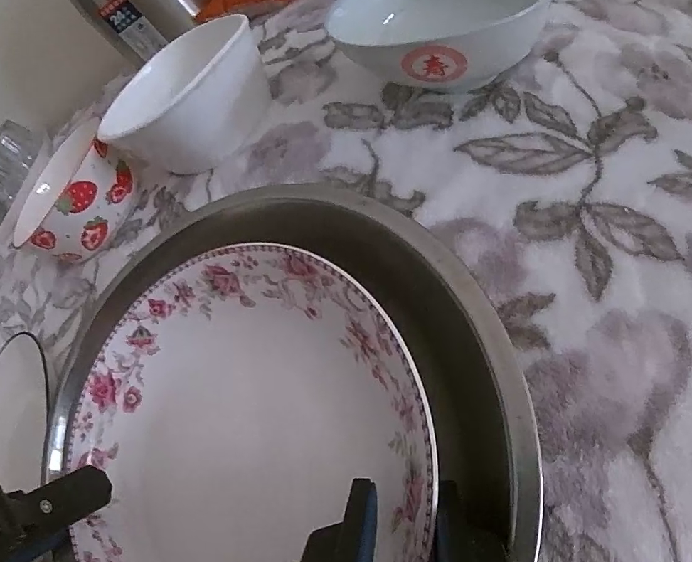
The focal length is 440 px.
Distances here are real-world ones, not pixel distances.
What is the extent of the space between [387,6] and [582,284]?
193 millimetres

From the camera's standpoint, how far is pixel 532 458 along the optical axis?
94 mm

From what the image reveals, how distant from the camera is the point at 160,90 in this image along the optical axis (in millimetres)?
290

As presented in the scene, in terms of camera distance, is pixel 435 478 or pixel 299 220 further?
pixel 299 220

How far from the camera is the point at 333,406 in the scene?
15.1 cm

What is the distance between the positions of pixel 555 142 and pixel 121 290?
215 millimetres

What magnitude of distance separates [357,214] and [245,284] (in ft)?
0.19

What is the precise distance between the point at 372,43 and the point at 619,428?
219 millimetres

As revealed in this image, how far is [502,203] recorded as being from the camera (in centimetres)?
16.9

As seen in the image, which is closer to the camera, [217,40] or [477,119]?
[477,119]

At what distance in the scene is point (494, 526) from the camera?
9.1 cm

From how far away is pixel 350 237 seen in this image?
15.4cm

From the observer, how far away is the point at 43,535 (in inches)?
4.87

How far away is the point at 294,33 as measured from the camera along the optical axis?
0.33 meters

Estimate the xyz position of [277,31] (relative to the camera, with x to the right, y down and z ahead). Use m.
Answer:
(-0.066, -0.226, 0.343)

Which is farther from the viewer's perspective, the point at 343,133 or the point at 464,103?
the point at 343,133

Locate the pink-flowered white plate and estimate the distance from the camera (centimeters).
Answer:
(249, 417), 16.6 centimeters

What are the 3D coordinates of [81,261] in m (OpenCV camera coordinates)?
(-0.206, -0.026, 0.297)

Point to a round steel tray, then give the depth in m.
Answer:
(483, 346), 0.112 m
